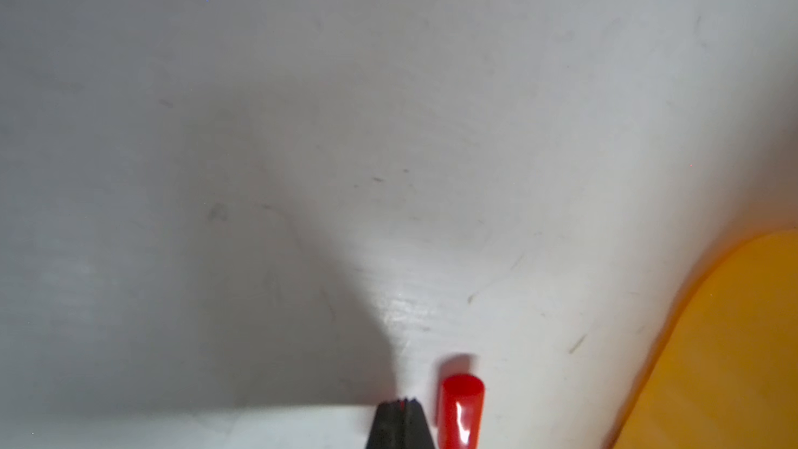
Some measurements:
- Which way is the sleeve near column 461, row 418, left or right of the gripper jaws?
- I'd say right.
